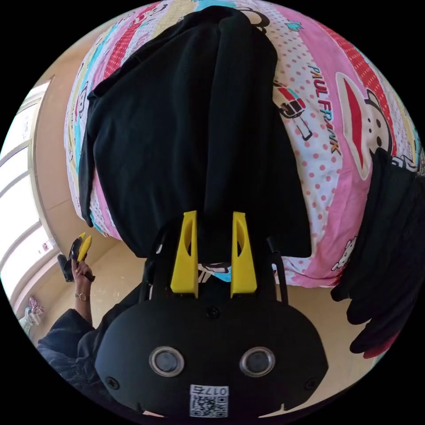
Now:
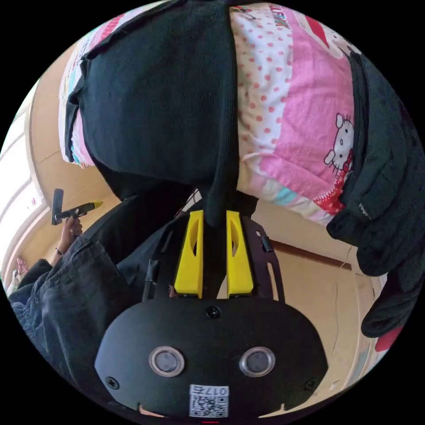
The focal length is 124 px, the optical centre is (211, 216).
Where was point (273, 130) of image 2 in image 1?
[303, 263]
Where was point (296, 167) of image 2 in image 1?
[313, 278]
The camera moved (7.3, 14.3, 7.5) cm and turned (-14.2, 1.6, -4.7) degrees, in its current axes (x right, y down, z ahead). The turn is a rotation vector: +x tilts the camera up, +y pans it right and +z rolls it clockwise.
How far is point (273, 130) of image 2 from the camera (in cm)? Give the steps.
In image 1: (303, 263)
Lens distortion: too large to triangulate
Depth: about 11.0 cm
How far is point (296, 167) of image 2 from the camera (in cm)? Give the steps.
In image 1: (313, 278)
Lens distortion: too large to triangulate
Depth: about 12.1 cm
